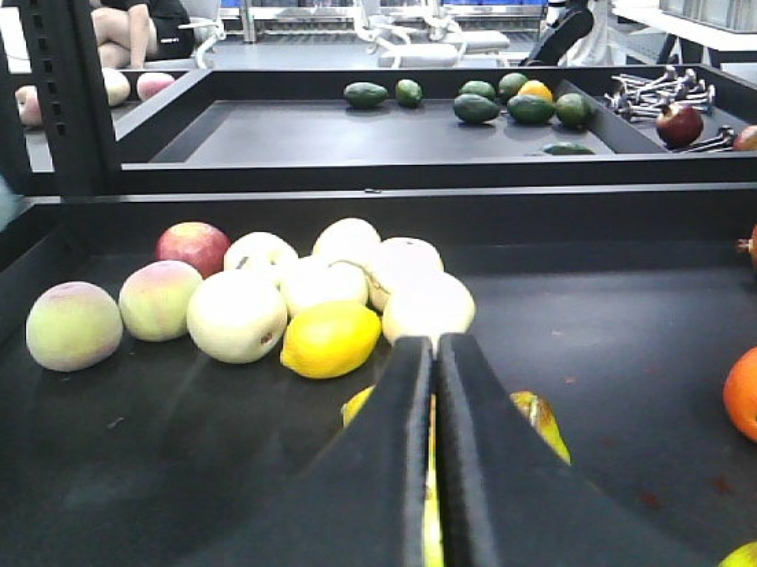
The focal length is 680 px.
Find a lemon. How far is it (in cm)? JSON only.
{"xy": [330, 339], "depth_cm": 57.7}
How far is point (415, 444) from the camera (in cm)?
8.2
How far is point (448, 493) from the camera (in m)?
0.097
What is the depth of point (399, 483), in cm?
7.2
